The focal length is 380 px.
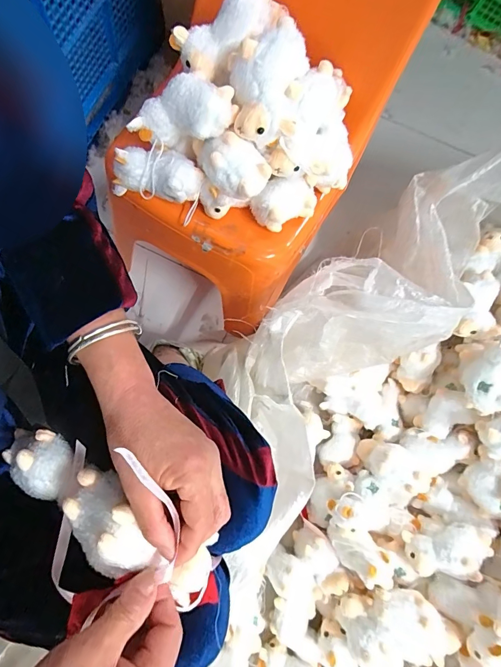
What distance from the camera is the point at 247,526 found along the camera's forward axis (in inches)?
13.62

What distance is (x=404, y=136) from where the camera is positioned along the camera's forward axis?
3.307 feet

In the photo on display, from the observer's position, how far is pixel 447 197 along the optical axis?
0.713m

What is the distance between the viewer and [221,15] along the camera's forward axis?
0.418 m

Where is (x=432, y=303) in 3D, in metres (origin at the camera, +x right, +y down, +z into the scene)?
(0.249, -0.045, 0.591)

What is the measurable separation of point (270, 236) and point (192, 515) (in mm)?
385

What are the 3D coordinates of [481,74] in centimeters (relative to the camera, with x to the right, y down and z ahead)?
(58.5, -68.6, 108.9)

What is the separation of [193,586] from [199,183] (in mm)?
436

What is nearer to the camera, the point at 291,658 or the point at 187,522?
the point at 187,522

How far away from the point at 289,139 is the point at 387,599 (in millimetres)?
691

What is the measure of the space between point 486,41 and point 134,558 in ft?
4.760

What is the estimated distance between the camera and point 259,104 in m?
0.413

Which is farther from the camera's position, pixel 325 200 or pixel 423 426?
pixel 423 426

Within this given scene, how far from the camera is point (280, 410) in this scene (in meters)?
0.619

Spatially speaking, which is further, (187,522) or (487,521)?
(487,521)

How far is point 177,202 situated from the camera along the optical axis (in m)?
0.502

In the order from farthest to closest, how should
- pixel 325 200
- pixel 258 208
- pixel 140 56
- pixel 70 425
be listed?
pixel 140 56 > pixel 325 200 > pixel 258 208 > pixel 70 425

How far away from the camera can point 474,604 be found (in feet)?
2.144

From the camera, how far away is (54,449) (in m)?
0.339

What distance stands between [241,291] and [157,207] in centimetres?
19.3

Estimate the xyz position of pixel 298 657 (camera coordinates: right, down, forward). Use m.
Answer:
(0.071, 0.564, 0.694)

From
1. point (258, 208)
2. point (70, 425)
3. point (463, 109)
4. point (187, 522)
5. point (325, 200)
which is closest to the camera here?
point (187, 522)

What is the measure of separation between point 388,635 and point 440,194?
2.362 ft
